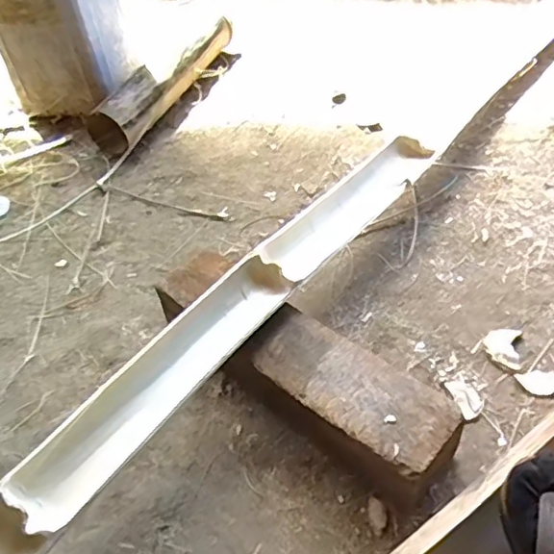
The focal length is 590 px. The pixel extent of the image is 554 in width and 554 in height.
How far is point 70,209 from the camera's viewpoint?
3.656 ft

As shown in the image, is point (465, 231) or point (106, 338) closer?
point (106, 338)

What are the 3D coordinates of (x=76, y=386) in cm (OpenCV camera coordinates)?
(-28.4, 15.4, 82.9)

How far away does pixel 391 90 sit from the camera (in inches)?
50.75

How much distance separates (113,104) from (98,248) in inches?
12.41

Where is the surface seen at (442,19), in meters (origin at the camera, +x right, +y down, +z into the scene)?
(0.428, -0.664, 1.513)

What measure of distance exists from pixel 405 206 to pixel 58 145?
74.2cm

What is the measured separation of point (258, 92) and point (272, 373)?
2.691 feet

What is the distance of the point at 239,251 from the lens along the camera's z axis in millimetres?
966

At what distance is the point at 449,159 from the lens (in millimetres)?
1129

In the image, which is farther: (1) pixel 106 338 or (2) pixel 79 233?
(2) pixel 79 233

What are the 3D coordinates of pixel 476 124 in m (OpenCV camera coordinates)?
(0.400, -0.306, 1.177)

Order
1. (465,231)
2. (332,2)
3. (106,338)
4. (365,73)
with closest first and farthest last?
(106,338)
(465,231)
(365,73)
(332,2)

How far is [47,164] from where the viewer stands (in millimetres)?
1211

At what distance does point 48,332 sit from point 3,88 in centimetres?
78.4

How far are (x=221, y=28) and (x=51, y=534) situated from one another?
3.857ft

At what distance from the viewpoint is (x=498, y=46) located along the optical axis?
136.2 cm

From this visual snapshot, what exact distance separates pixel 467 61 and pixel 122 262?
3.013ft

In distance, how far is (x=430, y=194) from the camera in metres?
1.043

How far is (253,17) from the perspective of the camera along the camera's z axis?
156.6 centimetres

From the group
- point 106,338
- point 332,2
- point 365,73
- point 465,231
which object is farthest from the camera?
point 332,2

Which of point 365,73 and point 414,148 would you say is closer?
point 414,148

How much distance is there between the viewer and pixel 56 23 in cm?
116.6
